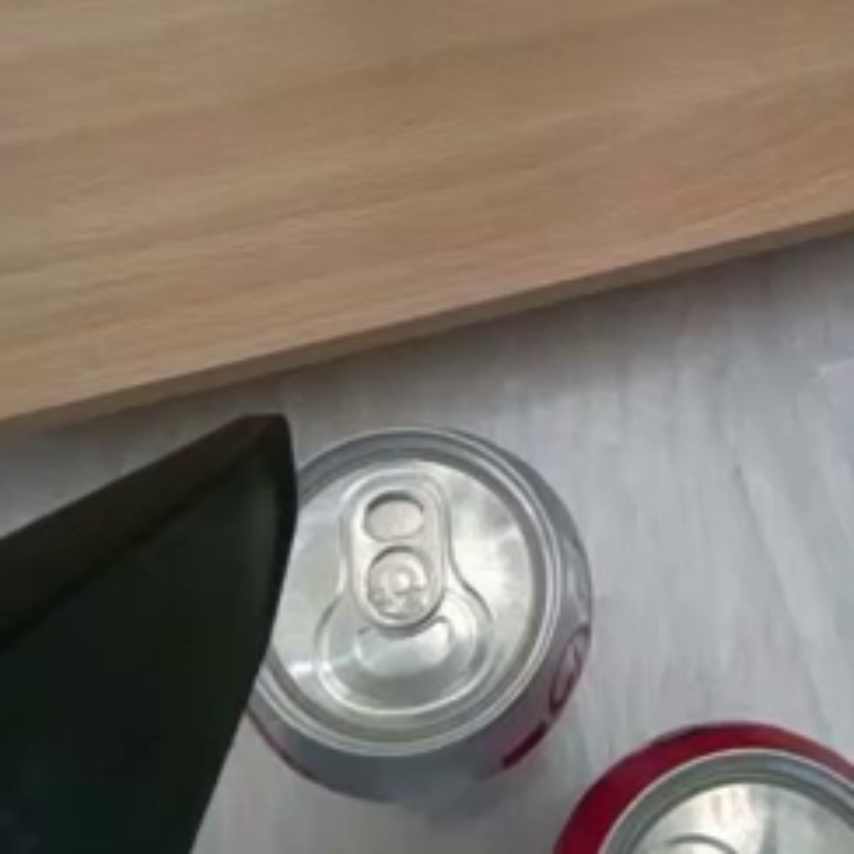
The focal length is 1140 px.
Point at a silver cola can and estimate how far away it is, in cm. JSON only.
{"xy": [435, 624], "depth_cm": 18.6}
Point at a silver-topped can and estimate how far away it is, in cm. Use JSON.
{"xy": [729, 831], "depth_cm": 17.8}
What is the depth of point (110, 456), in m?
0.32
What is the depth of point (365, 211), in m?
0.30
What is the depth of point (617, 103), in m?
0.32
